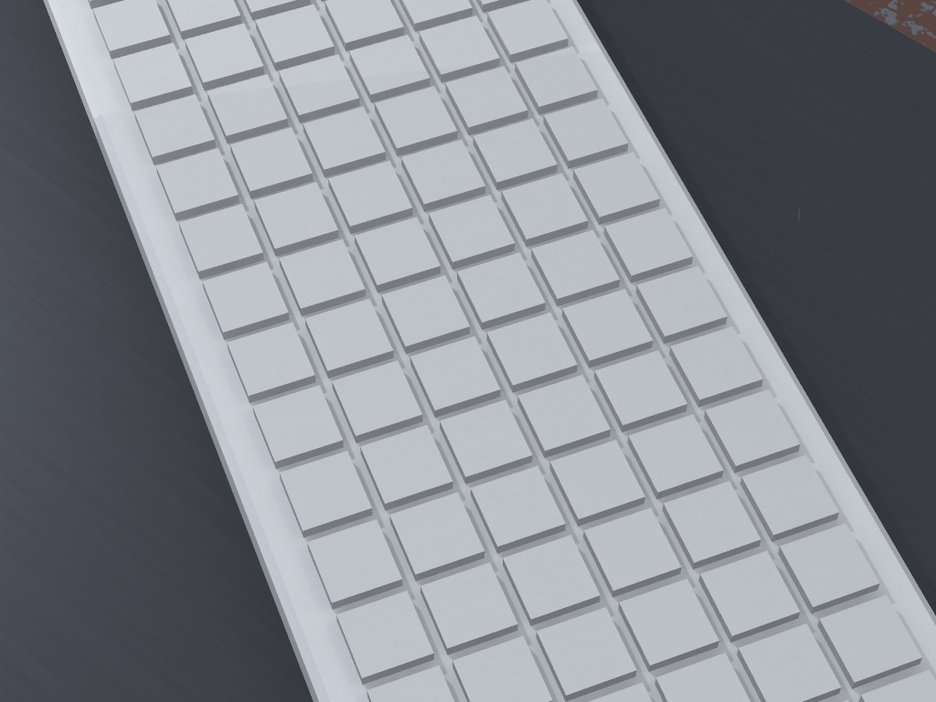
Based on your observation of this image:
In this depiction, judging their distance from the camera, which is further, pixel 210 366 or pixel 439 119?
pixel 439 119

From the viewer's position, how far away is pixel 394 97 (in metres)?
0.544

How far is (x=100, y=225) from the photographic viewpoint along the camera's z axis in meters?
0.537

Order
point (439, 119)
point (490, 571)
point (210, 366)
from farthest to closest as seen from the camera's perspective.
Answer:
point (439, 119), point (210, 366), point (490, 571)

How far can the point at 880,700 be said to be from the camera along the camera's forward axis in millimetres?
444

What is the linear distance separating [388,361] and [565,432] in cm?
4.6

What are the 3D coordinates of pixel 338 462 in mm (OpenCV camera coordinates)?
(-29, 25, 477)

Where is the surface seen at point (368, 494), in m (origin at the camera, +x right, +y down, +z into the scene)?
(-0.022, 0.032, 0.475)

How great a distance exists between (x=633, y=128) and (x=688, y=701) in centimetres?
15.9

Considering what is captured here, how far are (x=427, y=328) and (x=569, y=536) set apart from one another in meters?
0.064

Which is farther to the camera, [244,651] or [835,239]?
[835,239]

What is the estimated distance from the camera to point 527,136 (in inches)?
20.96

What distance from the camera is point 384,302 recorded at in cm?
50.3

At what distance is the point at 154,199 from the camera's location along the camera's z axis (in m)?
0.524

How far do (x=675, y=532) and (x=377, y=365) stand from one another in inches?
3.15

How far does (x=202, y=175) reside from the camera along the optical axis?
0.525 metres

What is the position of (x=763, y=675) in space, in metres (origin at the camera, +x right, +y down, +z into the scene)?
(0.062, 0.067, 0.447)

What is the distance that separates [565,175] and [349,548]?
4.67 inches

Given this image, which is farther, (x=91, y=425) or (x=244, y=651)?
(x=91, y=425)

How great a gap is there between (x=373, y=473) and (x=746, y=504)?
0.083 metres

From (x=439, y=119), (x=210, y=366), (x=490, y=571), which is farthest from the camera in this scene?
(x=439, y=119)

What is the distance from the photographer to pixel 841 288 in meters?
0.527

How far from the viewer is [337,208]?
523 mm
